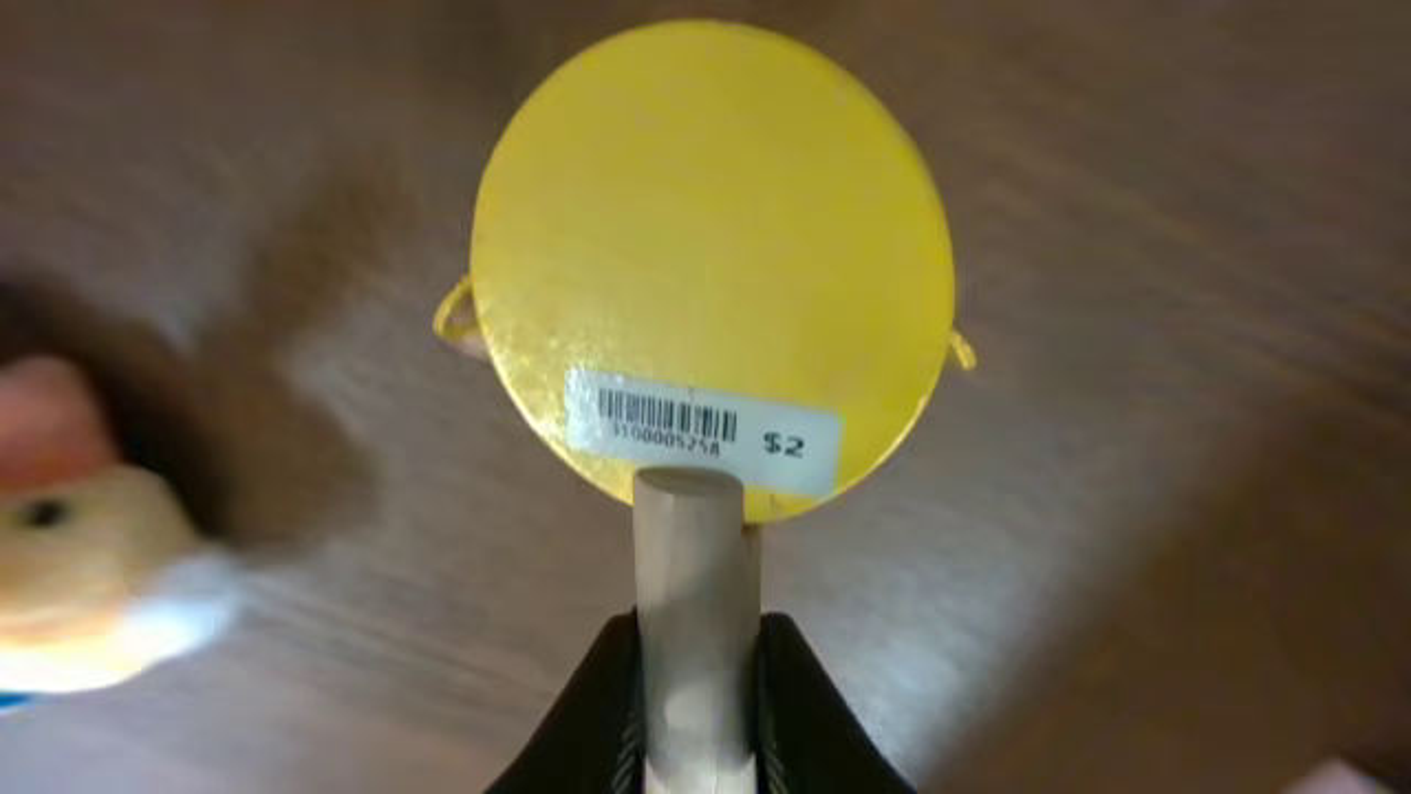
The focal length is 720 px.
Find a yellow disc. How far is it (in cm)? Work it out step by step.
Position in the image: (713, 279)
Endpoints: (475, 227), (951, 308)
Apparent span = sqrt((951 - 475)^2 + (308 - 227)^2) = 483 px
Real span ≈ 4.8 cm
Distance = focal length * real span / apparent span = 720 * 4.8 / 483 = 7.2 cm
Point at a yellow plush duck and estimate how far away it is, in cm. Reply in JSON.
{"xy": [120, 592], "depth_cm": 14.9}
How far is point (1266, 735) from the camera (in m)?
0.18
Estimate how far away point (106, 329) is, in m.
0.17
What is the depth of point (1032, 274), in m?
0.15
